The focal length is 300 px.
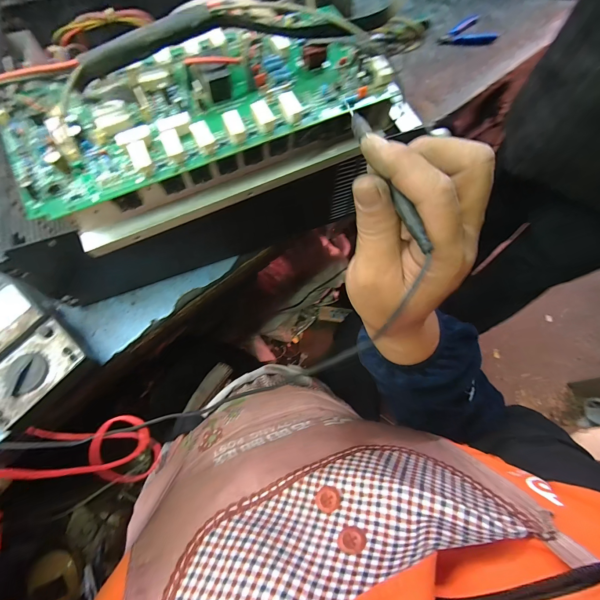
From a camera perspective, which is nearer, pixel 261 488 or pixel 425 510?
pixel 425 510

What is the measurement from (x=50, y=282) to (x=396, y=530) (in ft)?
1.383

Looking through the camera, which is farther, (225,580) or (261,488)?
(261,488)

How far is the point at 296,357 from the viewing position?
1229 mm

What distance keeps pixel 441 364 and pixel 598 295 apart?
1.500 metres

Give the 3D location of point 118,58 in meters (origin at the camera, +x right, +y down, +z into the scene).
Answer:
(-0.142, -0.190, 0.235)

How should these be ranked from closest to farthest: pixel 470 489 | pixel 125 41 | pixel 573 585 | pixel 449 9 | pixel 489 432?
1. pixel 573 585
2. pixel 470 489
3. pixel 125 41
4. pixel 489 432
5. pixel 449 9

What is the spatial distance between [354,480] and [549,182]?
0.544m

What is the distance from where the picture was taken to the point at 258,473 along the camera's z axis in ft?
0.753

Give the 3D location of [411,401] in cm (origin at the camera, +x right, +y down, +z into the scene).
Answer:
(11.1, 10.1, 29.2)

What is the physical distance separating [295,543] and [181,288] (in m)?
0.338

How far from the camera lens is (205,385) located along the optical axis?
633mm

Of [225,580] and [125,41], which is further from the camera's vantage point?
[125,41]

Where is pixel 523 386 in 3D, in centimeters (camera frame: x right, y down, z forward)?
(88.7, 34.5, 116.9)

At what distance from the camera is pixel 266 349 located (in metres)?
1.171

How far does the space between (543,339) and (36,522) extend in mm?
2010

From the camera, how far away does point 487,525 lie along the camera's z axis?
0.563 ft

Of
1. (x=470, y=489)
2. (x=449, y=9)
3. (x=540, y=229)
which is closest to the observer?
(x=470, y=489)

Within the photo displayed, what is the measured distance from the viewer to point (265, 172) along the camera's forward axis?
11.17 inches

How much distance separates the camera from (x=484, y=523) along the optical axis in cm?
17.3

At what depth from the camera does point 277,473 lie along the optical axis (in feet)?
0.741

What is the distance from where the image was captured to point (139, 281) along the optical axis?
0.467 metres

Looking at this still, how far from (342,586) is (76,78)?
1.219 feet
